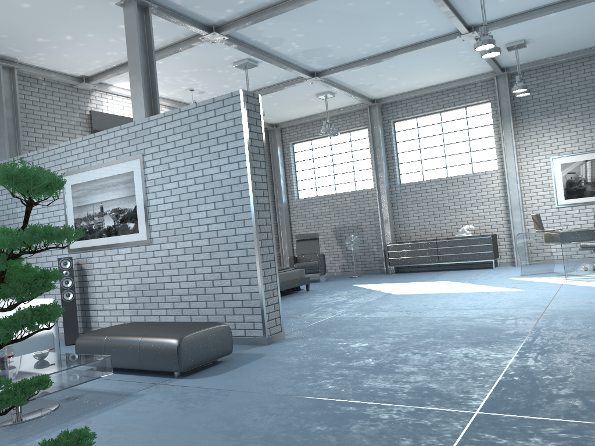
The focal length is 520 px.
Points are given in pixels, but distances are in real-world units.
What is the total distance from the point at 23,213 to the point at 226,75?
13.4 ft

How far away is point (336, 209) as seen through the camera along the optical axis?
41.7ft

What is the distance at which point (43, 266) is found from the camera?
6.83 meters

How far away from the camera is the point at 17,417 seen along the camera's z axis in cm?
337

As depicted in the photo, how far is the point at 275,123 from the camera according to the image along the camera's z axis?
43.6 feet

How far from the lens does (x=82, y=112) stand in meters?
8.73

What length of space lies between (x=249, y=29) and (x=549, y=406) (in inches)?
245

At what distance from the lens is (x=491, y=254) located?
407 inches

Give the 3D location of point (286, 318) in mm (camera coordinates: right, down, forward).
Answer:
(-136, 1210, 6524)

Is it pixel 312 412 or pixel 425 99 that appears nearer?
pixel 312 412

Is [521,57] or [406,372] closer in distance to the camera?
[406,372]

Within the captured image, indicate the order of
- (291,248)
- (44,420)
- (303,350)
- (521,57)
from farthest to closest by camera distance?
(291,248)
(521,57)
(303,350)
(44,420)

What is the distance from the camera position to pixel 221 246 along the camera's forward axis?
522 cm

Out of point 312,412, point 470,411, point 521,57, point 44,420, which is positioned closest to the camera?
point 470,411

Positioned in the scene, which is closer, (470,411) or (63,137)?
(470,411)

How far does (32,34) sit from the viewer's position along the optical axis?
22.2ft

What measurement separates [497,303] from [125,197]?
4.51m

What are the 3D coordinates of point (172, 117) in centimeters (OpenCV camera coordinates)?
(-134, -113, 553)

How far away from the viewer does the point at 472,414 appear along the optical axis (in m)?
2.65

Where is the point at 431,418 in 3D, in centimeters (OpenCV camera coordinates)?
(69, 101, 265)

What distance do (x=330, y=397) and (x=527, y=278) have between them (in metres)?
6.12

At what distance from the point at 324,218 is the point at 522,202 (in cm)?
462

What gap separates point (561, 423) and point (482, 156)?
30.7 ft
